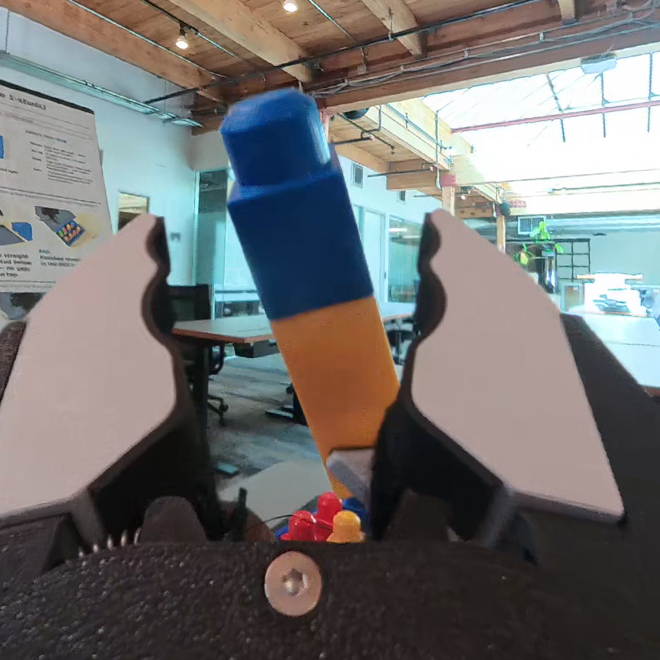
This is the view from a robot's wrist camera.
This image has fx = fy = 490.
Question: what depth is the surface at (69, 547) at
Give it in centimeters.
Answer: ~6.3 cm

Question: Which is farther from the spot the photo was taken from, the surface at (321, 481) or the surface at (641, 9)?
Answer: The surface at (641, 9)

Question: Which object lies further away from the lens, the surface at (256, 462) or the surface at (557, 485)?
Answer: The surface at (256, 462)

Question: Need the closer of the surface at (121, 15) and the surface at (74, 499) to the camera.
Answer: The surface at (74, 499)

